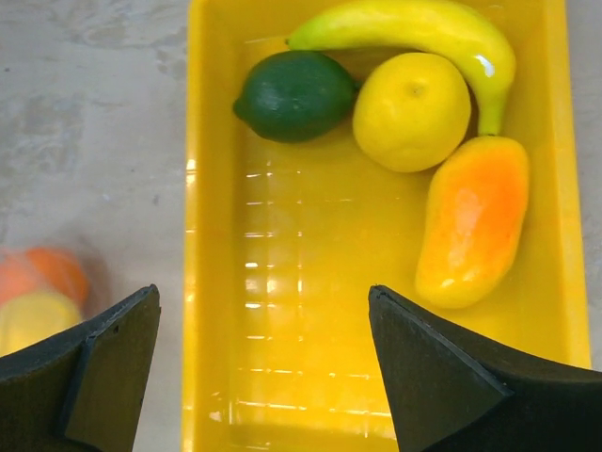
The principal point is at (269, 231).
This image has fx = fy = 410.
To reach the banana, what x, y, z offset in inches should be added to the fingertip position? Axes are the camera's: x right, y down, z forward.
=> (4.2, -6.1, 4.2)
